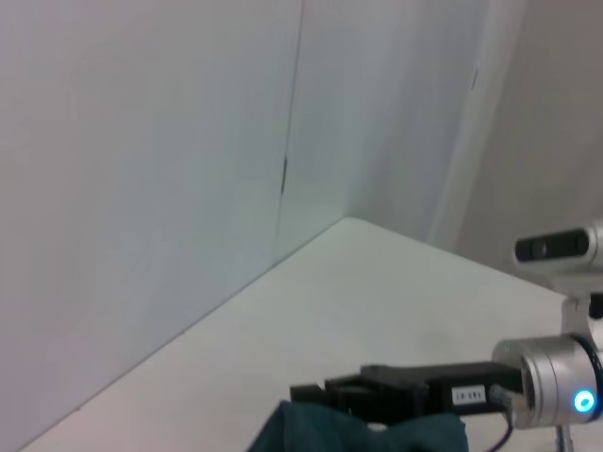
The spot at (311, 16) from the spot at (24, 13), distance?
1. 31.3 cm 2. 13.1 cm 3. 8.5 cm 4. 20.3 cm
1

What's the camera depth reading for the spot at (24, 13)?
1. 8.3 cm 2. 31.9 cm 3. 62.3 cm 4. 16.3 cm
2

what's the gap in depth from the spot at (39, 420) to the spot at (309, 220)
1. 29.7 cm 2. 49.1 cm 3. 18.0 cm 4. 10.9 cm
1

